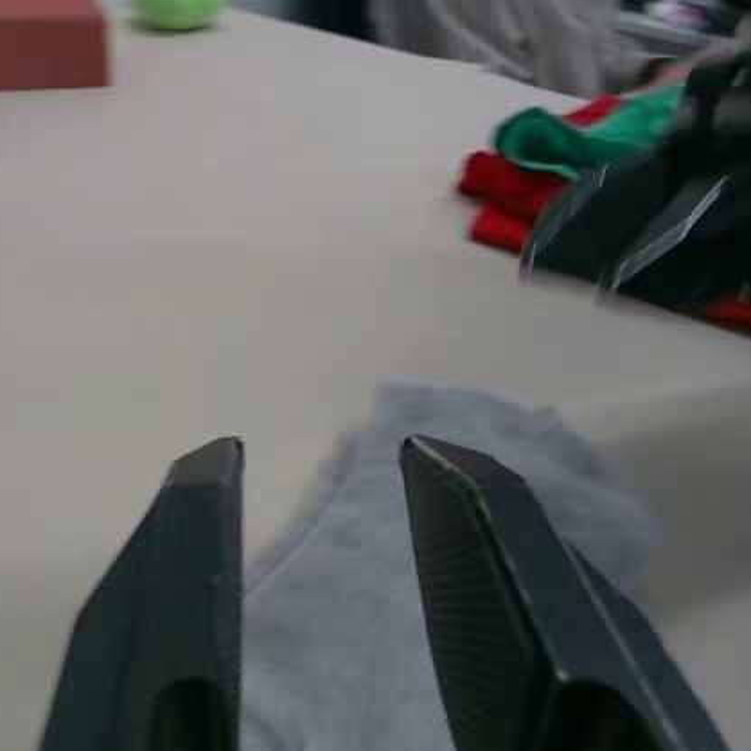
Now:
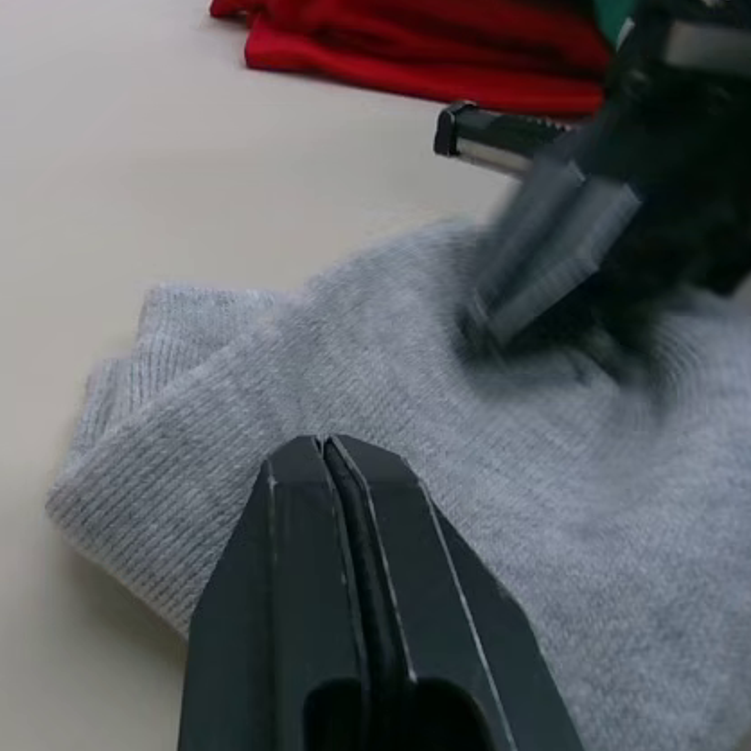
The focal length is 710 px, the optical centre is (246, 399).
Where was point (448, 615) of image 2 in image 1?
on the gripper
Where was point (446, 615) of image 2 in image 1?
on the gripper
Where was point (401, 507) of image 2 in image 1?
on the gripper
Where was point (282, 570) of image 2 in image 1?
on the gripper
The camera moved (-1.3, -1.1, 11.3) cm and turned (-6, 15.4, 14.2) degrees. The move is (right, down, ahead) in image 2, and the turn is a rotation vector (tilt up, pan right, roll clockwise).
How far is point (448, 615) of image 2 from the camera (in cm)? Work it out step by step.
Match in image 1: it moves with the camera, so can't triangulate
Depth by eye ≈ 6.2 cm
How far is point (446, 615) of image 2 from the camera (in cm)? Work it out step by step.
Match in image 1: it moves with the camera, so can't triangulate
Depth by eye ≈ 6.2 cm
